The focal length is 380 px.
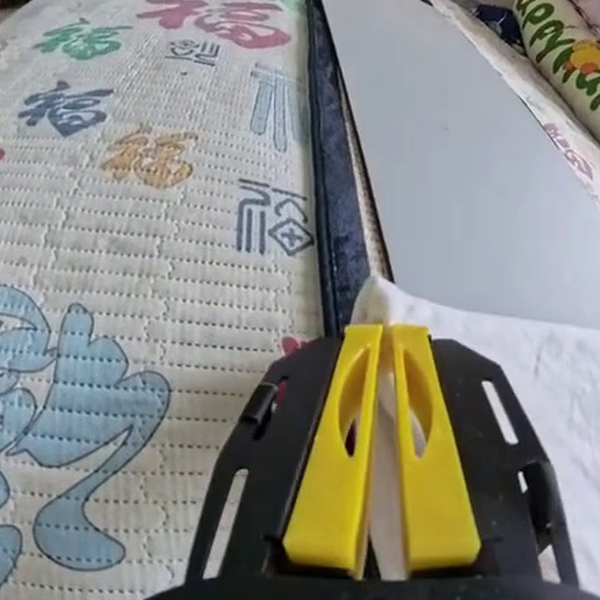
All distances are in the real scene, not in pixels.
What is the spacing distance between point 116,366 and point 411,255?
0.862 feet

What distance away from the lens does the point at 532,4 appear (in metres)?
1.454

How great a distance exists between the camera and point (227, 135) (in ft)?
1.260

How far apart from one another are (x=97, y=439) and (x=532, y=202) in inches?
23.54

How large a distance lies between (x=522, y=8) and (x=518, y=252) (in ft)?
6.957

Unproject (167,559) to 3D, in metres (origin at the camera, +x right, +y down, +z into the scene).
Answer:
(-0.082, 0.140, 0.181)

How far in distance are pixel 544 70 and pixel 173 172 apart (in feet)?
6.510

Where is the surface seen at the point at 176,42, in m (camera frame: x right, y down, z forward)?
(-0.188, -0.351, 0.464)

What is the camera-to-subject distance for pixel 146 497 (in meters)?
0.198

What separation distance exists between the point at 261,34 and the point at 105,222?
0.470 m

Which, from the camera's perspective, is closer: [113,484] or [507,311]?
[113,484]

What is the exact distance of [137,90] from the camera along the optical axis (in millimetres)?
382

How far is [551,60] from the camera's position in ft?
4.502

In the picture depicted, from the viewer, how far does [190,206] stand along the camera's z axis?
32.0 centimetres

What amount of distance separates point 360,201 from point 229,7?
52.4 centimetres

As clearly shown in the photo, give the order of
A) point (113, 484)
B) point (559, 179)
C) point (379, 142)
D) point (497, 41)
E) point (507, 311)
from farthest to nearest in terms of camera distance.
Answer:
point (497, 41) → point (559, 179) → point (379, 142) → point (507, 311) → point (113, 484)

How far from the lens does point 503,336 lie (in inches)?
11.67

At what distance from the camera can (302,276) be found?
31.8 cm

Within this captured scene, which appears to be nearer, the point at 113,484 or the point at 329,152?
the point at 113,484

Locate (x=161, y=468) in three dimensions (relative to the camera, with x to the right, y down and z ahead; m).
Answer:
(-0.086, 0.096, 0.210)

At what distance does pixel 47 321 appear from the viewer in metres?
0.230

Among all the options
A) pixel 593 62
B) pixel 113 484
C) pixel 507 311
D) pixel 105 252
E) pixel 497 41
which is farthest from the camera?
pixel 497 41

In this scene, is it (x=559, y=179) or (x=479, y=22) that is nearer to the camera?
(x=559, y=179)
